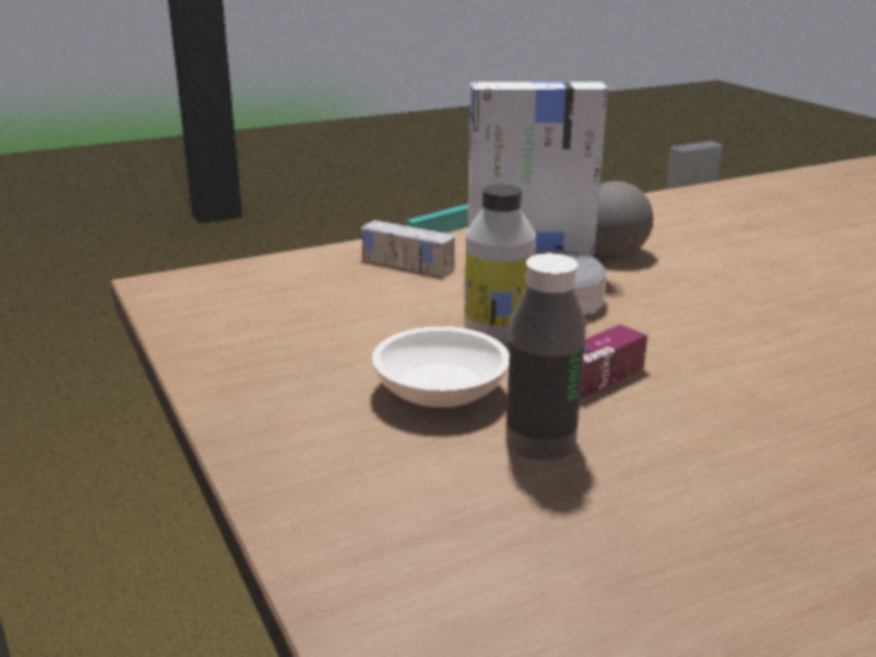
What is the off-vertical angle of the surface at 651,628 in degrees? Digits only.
90

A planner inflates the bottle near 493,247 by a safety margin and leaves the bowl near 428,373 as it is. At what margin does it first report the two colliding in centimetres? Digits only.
4.1

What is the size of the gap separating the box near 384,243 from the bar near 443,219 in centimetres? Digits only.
4.5

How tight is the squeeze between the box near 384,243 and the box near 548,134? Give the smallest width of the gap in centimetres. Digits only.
1.3

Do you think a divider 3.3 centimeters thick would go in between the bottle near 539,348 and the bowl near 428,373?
no

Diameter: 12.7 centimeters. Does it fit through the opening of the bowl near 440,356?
no

